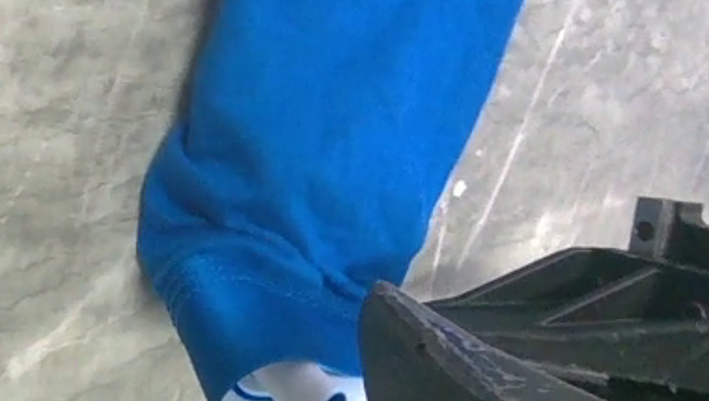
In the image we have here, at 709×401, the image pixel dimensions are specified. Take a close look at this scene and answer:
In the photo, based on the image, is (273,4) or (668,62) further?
(668,62)

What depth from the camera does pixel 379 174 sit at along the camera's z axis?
0.216 m

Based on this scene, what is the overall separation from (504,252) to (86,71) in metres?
0.218

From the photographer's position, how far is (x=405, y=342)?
122 mm

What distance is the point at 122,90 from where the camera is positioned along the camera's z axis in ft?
0.538

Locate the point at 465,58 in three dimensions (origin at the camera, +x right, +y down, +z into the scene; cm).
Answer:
(3.0, -4.0, 23.9)

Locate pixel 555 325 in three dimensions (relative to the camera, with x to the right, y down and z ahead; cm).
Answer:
(4.8, 3.1, 21.5)

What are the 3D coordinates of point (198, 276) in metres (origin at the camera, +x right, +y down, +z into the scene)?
(-0.034, 0.016, 0.171)

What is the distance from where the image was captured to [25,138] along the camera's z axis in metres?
0.147

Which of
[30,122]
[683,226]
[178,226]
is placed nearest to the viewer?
[30,122]

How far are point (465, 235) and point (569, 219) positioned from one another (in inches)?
3.65

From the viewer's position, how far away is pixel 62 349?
0.551 ft

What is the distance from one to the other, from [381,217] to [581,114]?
0.557 feet

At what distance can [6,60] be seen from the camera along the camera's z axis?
140 millimetres

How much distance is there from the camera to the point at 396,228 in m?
0.227

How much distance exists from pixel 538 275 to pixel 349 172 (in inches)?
2.77

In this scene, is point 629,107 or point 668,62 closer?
point 629,107

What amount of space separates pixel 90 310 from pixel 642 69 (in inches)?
12.27

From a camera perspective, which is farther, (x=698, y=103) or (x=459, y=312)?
(x=698, y=103)

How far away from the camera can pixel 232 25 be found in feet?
0.574

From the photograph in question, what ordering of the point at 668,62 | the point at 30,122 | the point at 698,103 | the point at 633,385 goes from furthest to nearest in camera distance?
the point at 698,103, the point at 668,62, the point at 633,385, the point at 30,122

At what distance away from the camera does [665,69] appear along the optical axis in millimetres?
430

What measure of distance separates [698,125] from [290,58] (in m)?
0.373
